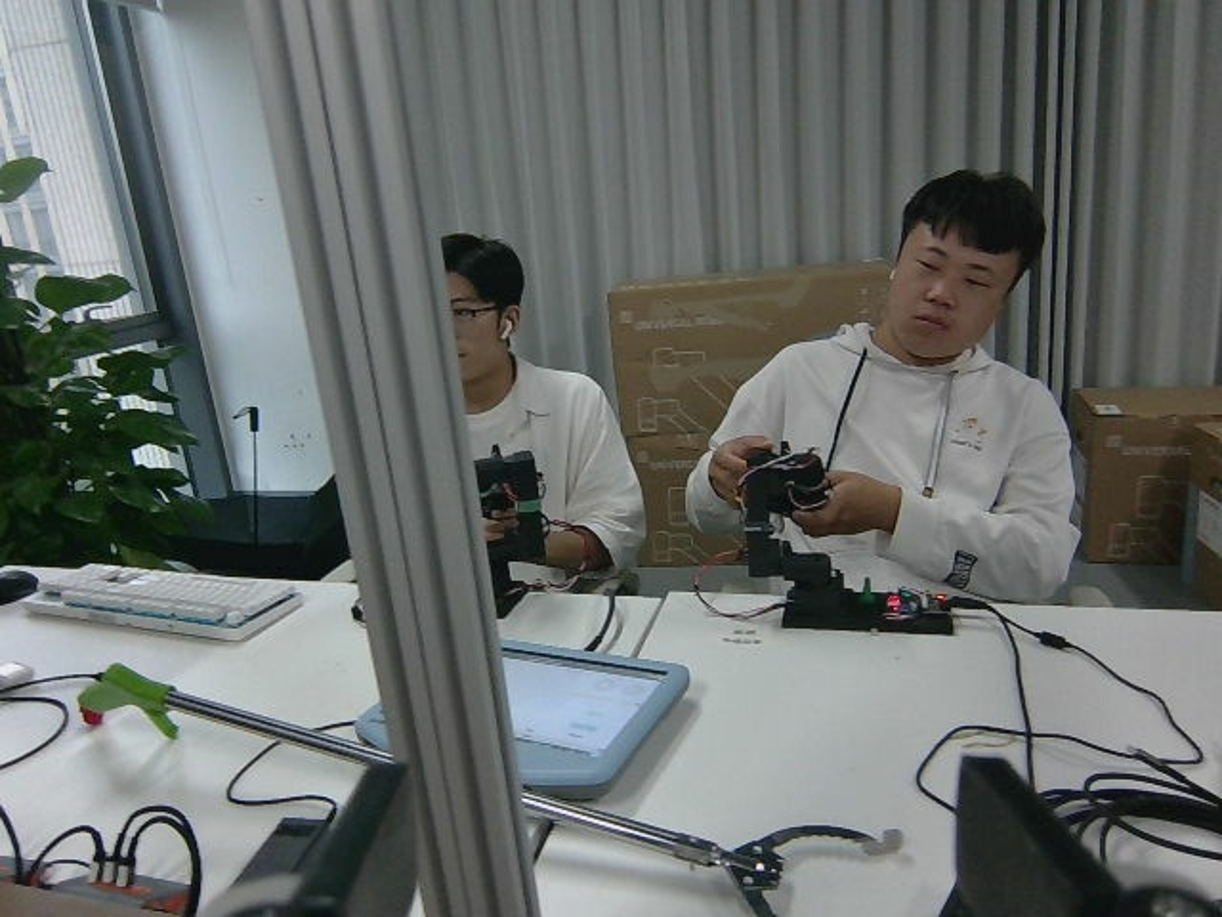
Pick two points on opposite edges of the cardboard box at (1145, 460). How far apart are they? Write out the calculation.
True span ≈ 56.1 cm
Endpoints: (1145, 388), (1145, 562)
Span in pixels = 562 − 388 = 174 px
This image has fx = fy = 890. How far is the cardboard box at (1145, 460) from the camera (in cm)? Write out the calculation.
Depth = focal length × true span / span in pixels = 890 × 56.1 / 174 = 286.9 cm
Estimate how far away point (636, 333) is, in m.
2.869
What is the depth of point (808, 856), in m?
0.714
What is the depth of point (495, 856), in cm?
47.6
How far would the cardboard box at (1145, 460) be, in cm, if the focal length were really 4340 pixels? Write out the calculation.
Depth = focal length × true span / span in pixels = 4340 × 56.1 / 174 = 1399.3 cm
